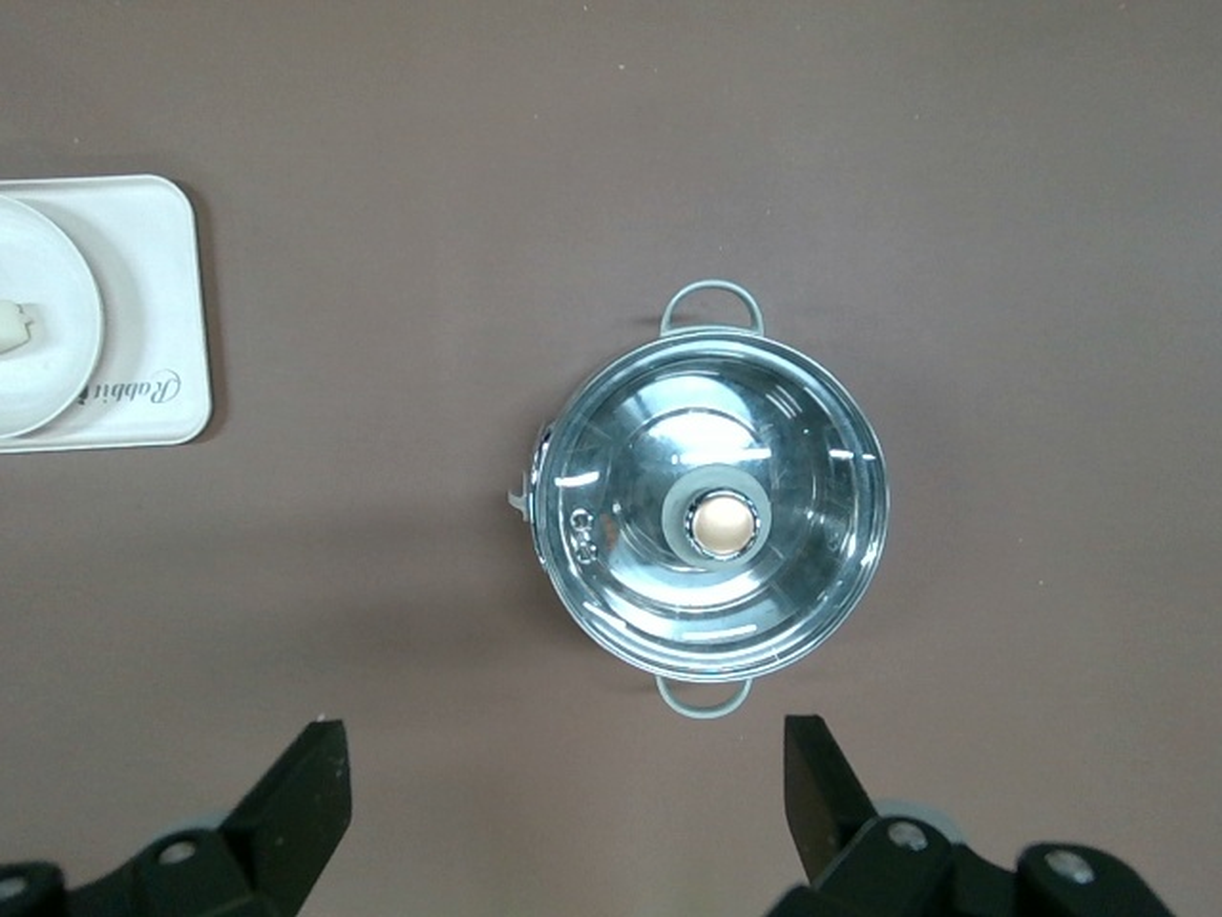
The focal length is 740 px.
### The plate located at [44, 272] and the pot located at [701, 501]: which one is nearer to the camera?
the pot

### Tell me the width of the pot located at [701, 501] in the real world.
24.0 centimeters

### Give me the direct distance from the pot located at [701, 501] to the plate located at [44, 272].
57.7 centimeters

